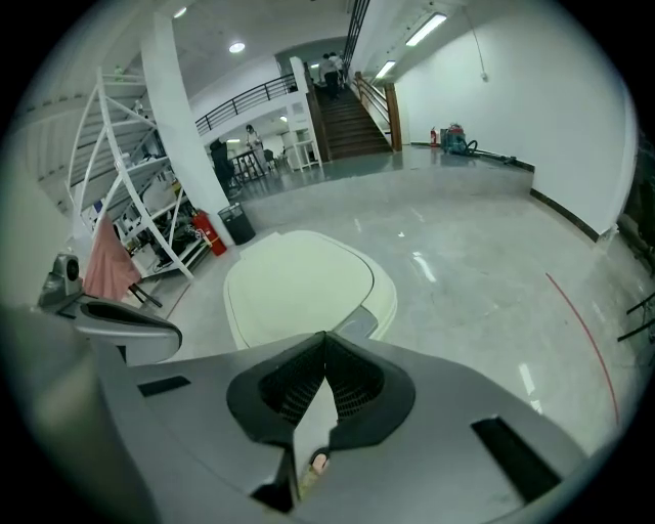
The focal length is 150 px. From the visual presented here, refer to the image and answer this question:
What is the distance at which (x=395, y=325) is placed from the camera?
0.49 meters

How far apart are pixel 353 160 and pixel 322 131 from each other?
3.211ft

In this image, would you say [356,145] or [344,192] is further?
[356,145]

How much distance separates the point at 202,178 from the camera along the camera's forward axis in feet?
3.32

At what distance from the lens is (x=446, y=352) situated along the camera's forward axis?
36.9 centimetres

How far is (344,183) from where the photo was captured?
1169 mm

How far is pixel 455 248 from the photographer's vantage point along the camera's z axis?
691 mm

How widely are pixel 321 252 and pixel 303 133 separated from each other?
2.78 m

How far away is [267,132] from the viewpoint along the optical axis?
538.4 centimetres

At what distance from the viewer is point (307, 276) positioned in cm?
20.9

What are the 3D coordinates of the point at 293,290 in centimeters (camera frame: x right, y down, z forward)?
(-4.5, 4.1, 19.8)

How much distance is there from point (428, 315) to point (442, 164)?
147.3cm

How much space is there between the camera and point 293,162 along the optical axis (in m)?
2.29

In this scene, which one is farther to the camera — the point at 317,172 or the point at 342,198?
the point at 317,172

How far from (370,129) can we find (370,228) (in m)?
3.14

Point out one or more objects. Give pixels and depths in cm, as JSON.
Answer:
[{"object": "lid", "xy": [301, 287], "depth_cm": 19.8}]

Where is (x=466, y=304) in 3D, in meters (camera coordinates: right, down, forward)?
(0.532, 0.175, 0.460)

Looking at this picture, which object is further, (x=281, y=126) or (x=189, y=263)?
(x=281, y=126)
